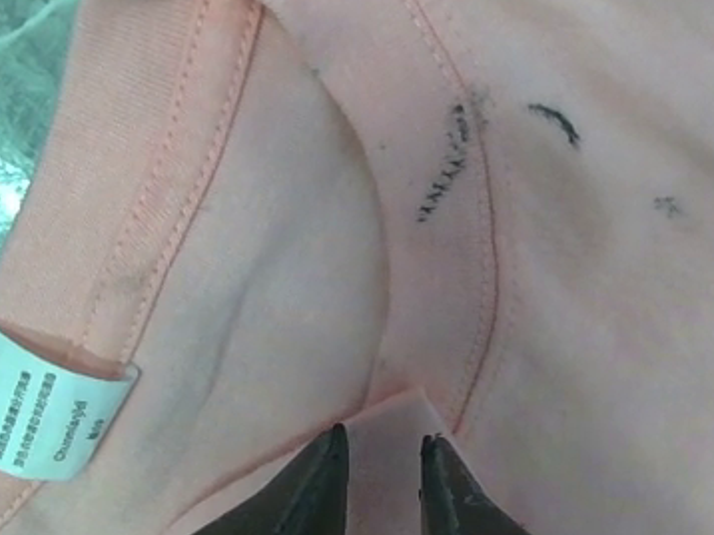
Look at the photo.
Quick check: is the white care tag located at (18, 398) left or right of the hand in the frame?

left

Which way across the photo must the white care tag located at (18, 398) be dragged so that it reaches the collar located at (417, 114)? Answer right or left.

right

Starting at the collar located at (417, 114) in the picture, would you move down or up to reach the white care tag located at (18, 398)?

down

